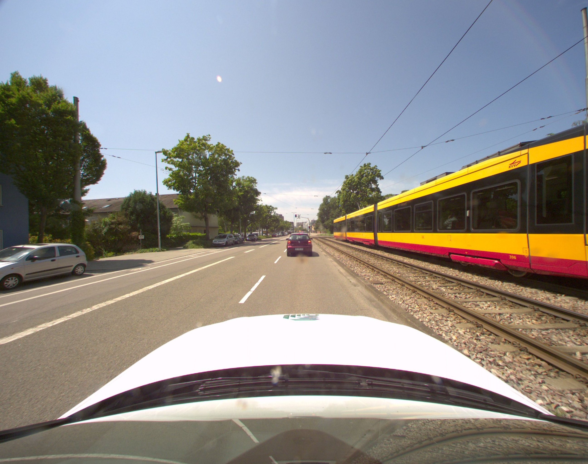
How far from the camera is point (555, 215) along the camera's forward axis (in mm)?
4545

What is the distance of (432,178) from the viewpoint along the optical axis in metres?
9.70

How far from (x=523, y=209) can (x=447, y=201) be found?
2481 millimetres

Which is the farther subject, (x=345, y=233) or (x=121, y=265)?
(x=345, y=233)

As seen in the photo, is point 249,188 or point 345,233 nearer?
point 345,233

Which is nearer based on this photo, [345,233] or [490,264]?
[490,264]

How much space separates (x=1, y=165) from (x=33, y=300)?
14347mm

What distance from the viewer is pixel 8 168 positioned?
12.2m

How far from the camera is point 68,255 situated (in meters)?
9.80

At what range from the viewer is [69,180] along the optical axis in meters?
14.2

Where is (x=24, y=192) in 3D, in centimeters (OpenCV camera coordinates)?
(-1794, -245, 1442)

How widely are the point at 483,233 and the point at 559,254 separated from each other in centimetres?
188

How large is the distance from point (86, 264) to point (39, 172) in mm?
7151

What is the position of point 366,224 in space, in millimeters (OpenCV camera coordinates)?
(5589, -511, 18085)

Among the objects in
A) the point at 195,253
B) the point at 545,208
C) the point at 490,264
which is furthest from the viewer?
the point at 195,253

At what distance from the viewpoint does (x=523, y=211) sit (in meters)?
5.56

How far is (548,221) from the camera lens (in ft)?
15.3

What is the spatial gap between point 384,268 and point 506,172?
16.0 feet

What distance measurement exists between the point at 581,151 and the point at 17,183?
1001 inches

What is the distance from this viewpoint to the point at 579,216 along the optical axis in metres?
4.20

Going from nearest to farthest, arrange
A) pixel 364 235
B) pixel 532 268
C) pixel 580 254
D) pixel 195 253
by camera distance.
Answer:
1. pixel 580 254
2. pixel 532 268
3. pixel 364 235
4. pixel 195 253

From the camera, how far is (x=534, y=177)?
4968 millimetres

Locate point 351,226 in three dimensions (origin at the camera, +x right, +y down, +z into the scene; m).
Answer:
(5.85, -0.41, 23.96)
